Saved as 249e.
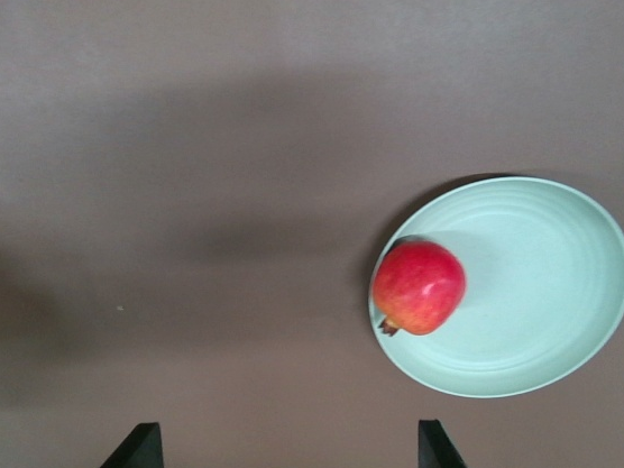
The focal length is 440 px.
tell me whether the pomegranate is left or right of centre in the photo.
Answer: right
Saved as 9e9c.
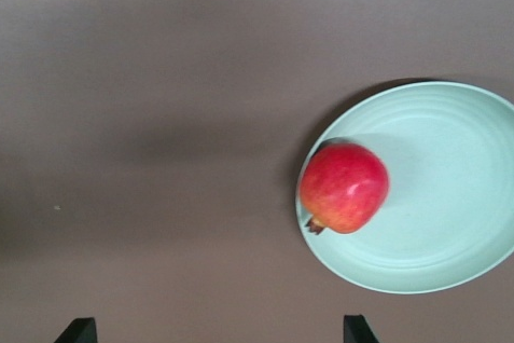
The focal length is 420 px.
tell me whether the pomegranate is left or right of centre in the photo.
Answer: right
